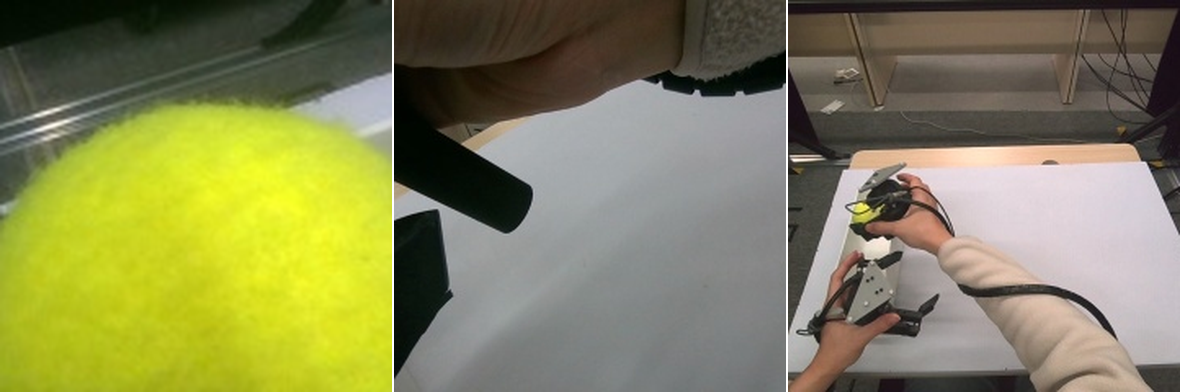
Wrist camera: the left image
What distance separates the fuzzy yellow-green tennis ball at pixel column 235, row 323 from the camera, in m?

0.05

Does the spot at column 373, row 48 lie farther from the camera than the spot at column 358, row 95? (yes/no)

yes

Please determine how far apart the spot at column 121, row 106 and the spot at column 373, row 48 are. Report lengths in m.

0.59

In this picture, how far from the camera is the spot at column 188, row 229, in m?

0.05

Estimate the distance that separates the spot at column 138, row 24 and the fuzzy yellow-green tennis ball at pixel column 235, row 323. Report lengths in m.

1.44

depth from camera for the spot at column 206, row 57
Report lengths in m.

1.37

